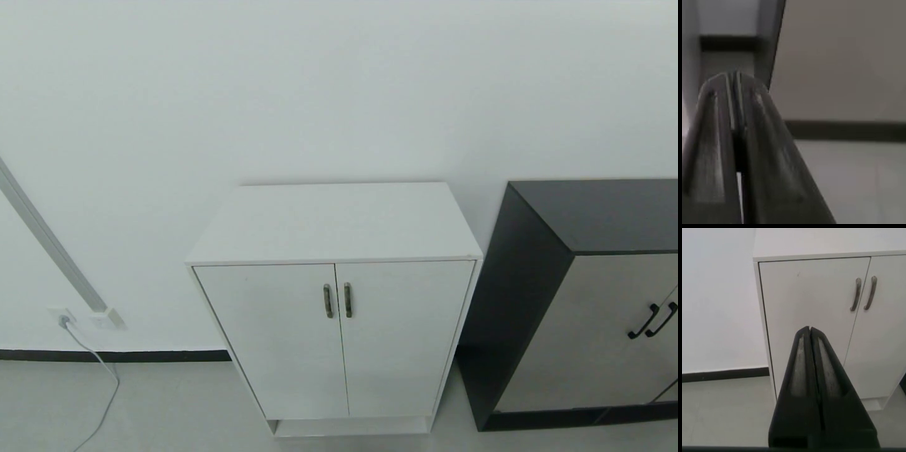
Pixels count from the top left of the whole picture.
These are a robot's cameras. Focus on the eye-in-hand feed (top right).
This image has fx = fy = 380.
Tell me the distance from the viewpoint to point column 857, row 214. (Unit: cm) Number only. 110.2
Depth of point column 861, row 3 from the viewer? (Unit: cm) Number only. 65.0
Which is farther away in this picture, point column 898, row 169 or point column 883, row 1? point column 898, row 169
Tell me how far into the scene point column 838, row 193 sits, measured from the camera. (Unit: cm) Number only. 109.6
How far does the camera sit from point column 828, row 167? (Unit: cm) Number only. 110.9
How far does point column 823, row 172 lie from the point of view of this shot? (Unit: cm) Number only. 109.6
For the log: distance between point column 823, row 172 and point column 828, row 167? (Unit: cm) Number only. 2.4
